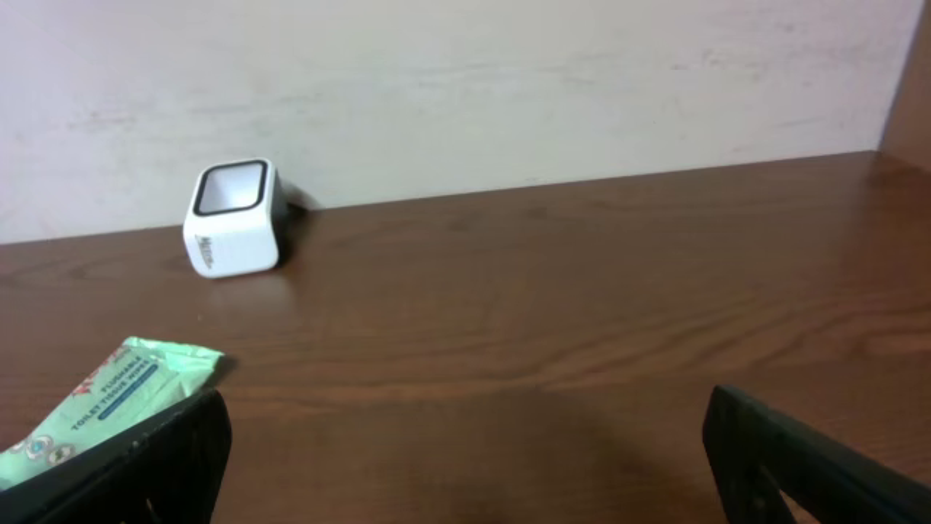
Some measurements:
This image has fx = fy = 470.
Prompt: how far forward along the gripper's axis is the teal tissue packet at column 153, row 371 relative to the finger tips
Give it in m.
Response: 0.192 meters

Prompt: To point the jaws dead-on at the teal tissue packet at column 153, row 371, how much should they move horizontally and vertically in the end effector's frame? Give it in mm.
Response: Left: 217 millimeters, then down: 136 millimeters

